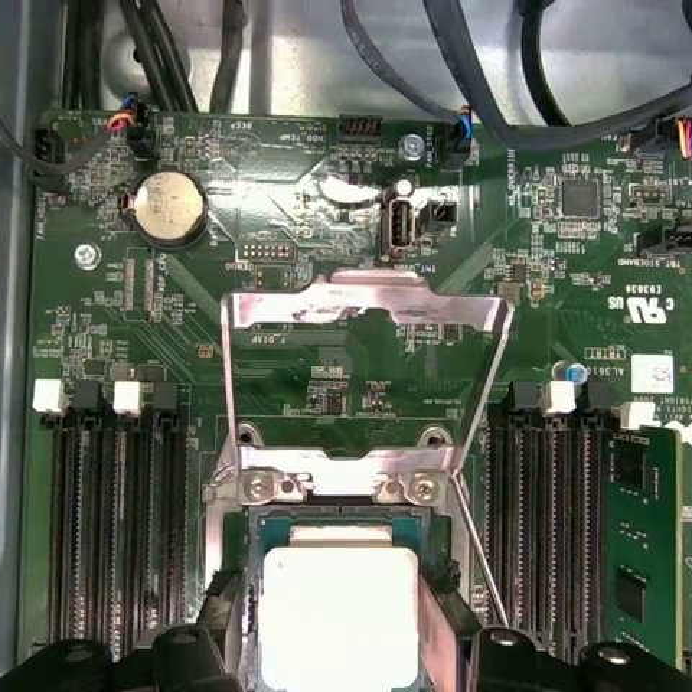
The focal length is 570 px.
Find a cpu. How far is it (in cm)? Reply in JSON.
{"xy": [335, 613], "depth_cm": 14.8}
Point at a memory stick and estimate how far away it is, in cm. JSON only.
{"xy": [646, 535], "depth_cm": 14.6}
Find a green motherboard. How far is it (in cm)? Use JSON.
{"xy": [313, 374], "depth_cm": 16.7}
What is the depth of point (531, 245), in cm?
17.1
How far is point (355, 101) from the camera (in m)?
0.184
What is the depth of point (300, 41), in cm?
18.5
